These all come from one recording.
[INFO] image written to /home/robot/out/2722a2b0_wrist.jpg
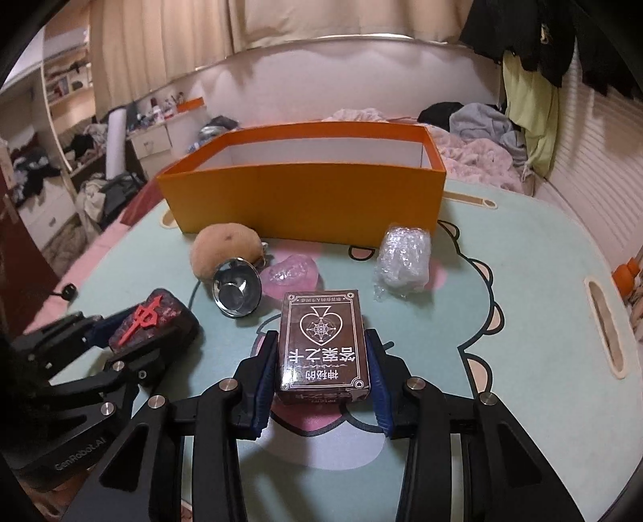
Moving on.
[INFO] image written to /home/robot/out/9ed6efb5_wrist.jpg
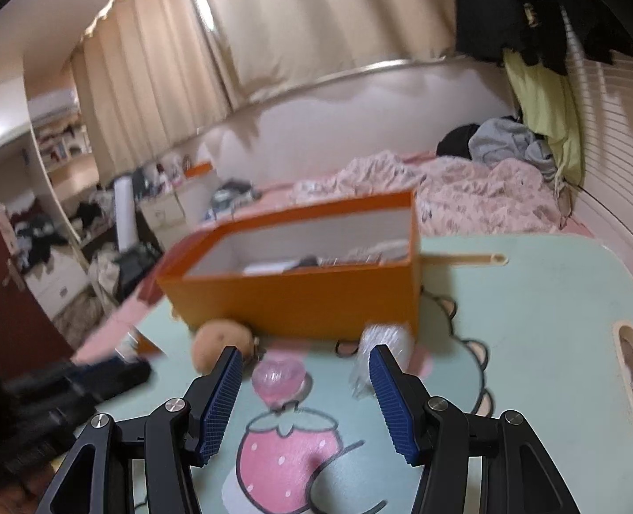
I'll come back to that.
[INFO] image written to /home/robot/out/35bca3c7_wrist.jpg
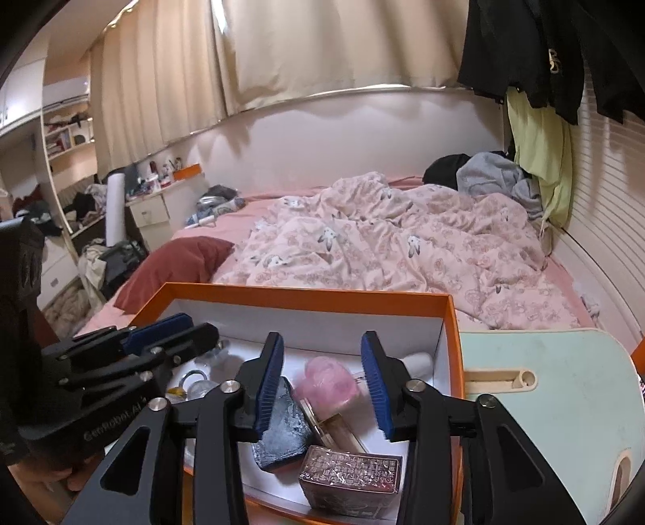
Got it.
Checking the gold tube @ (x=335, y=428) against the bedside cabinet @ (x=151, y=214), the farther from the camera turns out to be the bedside cabinet.
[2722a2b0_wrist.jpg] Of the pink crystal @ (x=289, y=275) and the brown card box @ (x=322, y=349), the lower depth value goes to the brown card box.
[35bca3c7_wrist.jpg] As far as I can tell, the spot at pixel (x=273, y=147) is 130.0 cm from the camera.
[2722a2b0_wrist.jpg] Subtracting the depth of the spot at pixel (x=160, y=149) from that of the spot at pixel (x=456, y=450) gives -108.1 cm.
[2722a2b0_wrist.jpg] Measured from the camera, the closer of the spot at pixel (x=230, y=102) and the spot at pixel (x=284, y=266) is the spot at pixel (x=284, y=266).
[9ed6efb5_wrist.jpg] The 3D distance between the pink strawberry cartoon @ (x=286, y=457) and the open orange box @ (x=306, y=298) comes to 10.2 cm.
